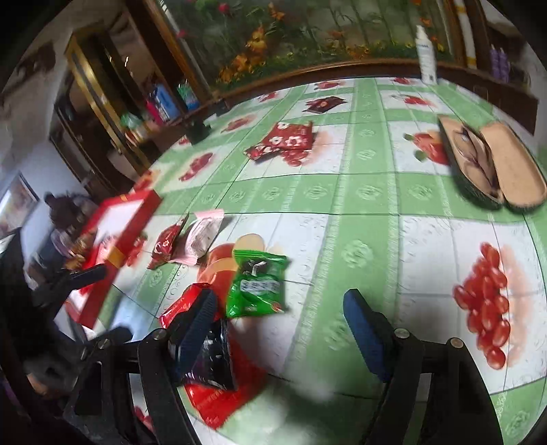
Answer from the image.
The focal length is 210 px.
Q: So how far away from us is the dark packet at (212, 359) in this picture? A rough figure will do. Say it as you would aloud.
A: ninety-nine millimetres
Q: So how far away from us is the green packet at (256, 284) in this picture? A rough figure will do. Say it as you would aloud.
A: one hundred forty-four millimetres
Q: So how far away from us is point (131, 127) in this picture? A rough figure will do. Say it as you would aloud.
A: one thousand four hundred eighty-seven millimetres
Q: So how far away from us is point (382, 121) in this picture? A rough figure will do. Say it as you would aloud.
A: two hundred fifty-eight millimetres
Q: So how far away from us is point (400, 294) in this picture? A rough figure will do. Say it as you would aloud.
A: one hundred seventeen millimetres
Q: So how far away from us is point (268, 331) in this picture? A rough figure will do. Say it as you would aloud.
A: one hundred thirty-three millimetres
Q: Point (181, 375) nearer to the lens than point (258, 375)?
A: yep
